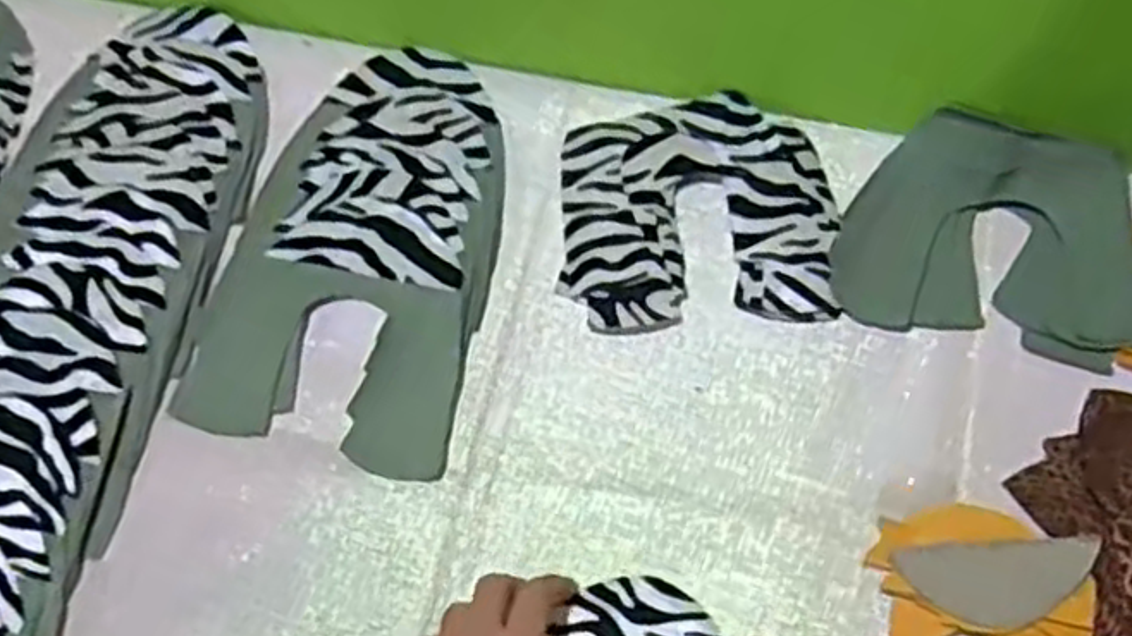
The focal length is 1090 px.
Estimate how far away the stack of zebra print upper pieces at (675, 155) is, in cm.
65.4
